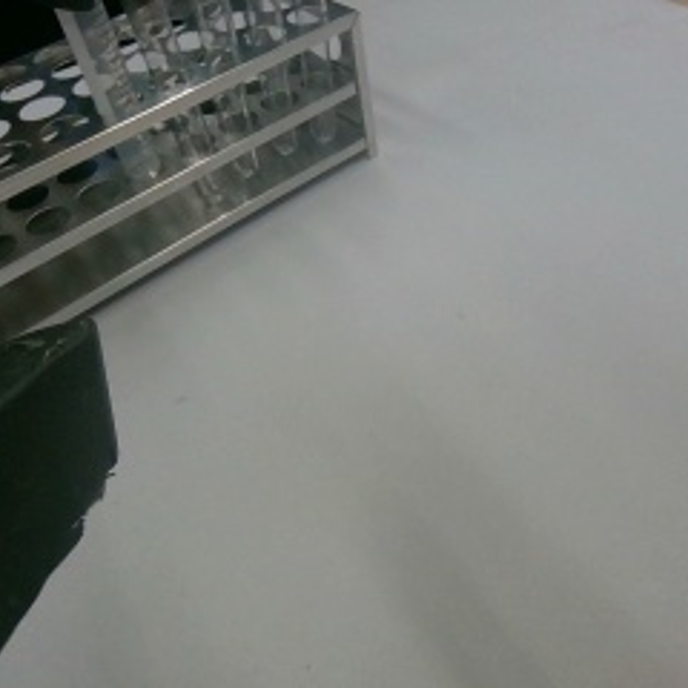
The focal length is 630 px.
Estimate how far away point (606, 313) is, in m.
0.240
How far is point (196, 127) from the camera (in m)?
0.266
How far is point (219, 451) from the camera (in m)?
0.221
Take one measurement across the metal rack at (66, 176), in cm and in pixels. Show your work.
True size ≈ 11.3 cm
Edge pixels: (20, 62), (114, 293)
Size in the image = √((114 − 20)² + (293 − 62)²) = 249 px
